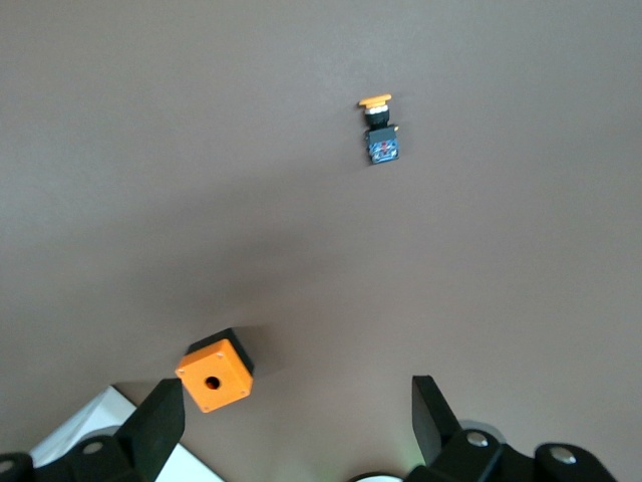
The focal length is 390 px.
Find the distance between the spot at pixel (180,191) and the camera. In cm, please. 50 cm.
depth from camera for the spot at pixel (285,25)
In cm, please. 45 cm.
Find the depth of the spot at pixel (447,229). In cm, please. 53 cm.
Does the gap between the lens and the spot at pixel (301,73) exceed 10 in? Yep.
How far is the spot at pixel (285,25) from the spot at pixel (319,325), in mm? 394 mm.
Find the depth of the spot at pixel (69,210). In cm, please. 51 cm.
